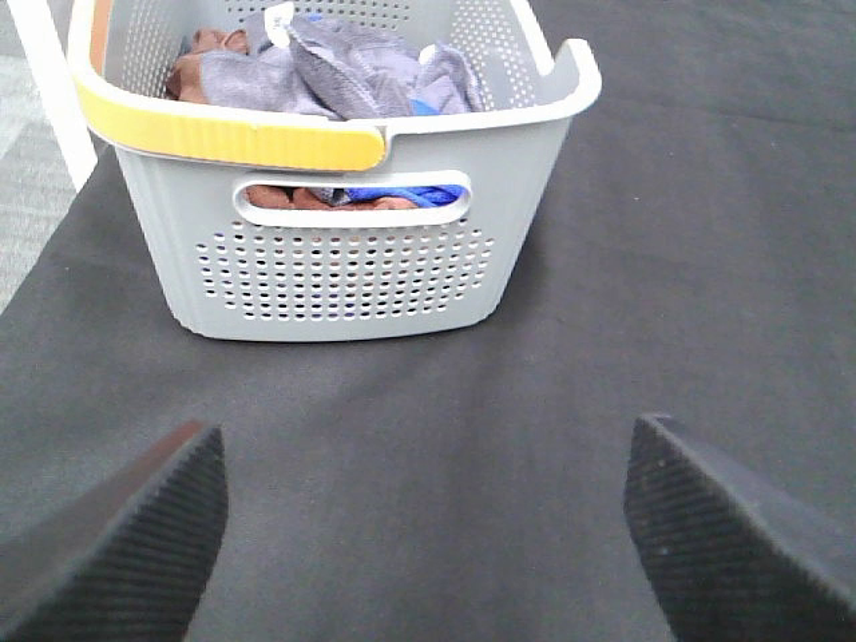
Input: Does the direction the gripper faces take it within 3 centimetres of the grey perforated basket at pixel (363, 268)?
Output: no
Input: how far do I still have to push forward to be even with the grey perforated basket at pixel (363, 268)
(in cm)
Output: 26.2 centimetres
